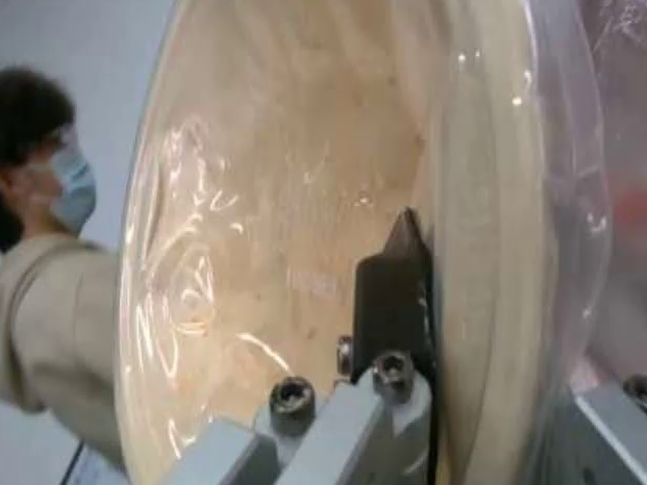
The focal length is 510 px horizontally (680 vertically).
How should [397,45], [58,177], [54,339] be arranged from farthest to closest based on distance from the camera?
[58,177]
[54,339]
[397,45]

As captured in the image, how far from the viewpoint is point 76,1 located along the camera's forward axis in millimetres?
3415

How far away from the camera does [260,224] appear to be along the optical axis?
199 millimetres

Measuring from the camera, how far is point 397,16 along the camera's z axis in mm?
140

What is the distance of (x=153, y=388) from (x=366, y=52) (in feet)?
0.395

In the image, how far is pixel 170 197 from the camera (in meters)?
0.212

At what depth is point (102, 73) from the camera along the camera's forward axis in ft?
10.835

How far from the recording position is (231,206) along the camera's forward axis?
8.02 inches

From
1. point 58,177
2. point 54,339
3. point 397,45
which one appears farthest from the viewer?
point 58,177

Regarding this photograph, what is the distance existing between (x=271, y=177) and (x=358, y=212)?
1.59 inches

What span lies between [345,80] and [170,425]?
11.1 cm

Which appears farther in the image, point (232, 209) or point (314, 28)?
point (232, 209)

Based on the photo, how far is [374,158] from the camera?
17.0 cm

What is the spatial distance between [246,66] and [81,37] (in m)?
3.573

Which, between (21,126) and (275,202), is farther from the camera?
(21,126)

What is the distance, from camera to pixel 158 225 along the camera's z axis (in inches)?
8.37

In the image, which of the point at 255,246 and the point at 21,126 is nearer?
the point at 255,246

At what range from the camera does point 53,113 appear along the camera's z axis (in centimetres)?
102.3

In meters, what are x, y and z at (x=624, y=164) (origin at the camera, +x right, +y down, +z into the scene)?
(0.219, -0.043, 0.345)

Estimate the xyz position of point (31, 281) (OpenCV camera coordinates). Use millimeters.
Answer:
(-482, 49, 902)

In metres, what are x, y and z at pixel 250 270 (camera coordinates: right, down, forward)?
(-0.027, 0.008, 0.198)

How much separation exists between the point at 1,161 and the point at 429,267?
3.336ft
